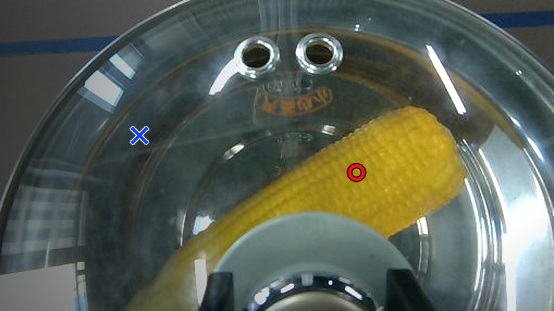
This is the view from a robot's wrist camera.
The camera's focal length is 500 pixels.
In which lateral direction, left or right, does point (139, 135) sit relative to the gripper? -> left
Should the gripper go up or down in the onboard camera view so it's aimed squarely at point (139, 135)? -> up
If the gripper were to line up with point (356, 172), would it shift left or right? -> right
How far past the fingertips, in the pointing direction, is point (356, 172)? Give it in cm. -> 7.0
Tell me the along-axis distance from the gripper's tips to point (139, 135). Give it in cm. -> 7.4
